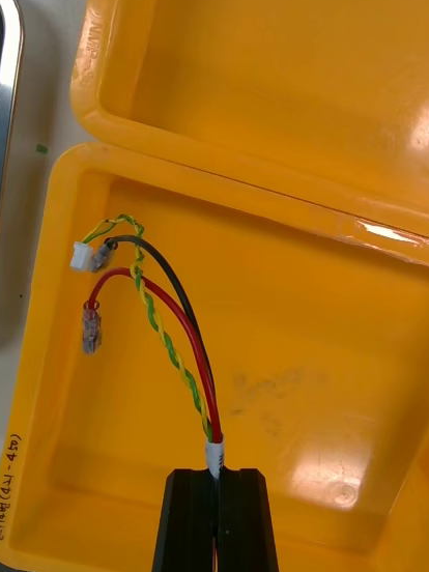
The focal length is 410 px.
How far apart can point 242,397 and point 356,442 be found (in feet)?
0.353

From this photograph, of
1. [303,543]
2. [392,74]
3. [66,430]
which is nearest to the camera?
[392,74]

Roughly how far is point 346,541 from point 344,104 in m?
0.374

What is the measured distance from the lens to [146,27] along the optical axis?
0.856 ft

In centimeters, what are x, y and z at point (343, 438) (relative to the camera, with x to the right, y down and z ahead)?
(10.9, 13.0, 34.5)

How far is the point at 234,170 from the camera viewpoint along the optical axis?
9.01 inches

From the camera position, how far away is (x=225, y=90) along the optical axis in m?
0.276

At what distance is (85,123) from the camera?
0.725 feet

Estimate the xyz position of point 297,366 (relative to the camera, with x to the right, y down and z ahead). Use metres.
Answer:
(0.067, 0.064, 0.328)

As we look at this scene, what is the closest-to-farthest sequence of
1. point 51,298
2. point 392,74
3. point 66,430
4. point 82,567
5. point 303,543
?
1. point 51,298
2. point 392,74
3. point 82,567
4. point 66,430
5. point 303,543

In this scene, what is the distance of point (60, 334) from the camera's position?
0.909ft

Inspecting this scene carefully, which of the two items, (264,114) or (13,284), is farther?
(13,284)

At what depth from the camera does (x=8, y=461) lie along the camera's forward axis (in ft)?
0.898

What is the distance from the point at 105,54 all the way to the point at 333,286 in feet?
0.710

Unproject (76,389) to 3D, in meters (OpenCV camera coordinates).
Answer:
(-0.112, 0.084, 0.332)

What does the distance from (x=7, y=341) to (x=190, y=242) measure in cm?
16.6

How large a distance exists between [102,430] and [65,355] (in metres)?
0.079

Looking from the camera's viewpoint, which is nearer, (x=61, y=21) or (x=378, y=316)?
(x=61, y=21)

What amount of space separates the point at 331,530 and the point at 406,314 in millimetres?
211

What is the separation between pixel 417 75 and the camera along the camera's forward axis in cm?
27.4

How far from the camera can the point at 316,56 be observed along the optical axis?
0.271m

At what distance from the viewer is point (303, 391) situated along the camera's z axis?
0.334m

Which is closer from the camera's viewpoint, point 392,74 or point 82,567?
point 392,74
